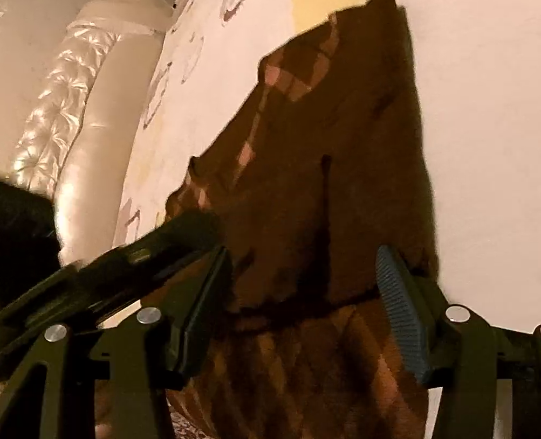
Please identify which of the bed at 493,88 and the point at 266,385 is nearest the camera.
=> The bed at 493,88.
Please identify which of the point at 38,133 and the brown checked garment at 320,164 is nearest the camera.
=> The brown checked garment at 320,164.
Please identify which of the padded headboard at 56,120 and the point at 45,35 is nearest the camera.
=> The padded headboard at 56,120.
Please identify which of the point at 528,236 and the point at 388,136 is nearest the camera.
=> The point at 528,236.
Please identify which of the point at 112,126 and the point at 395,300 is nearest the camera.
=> The point at 395,300.
